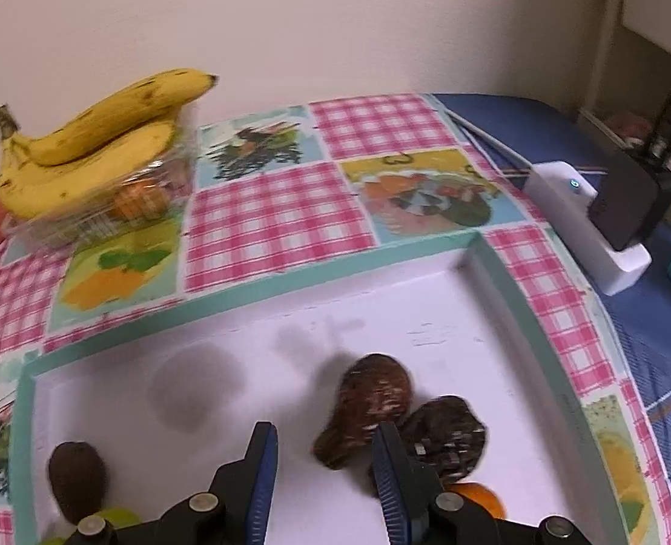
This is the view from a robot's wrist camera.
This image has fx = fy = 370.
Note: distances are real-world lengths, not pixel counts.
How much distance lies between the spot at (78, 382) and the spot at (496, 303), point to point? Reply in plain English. My estimate is 26.1 cm.
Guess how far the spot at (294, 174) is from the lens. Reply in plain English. Somewhere near 31.0 cm.
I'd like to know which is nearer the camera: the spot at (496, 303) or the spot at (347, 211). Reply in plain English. It's the spot at (496, 303).
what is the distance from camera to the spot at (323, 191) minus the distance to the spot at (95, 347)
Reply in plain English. I'd say 10.4 cm.
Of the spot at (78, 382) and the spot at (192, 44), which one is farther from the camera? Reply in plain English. The spot at (192, 44) lies farther out.
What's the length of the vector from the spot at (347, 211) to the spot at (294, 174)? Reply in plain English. roughly 7.7 cm
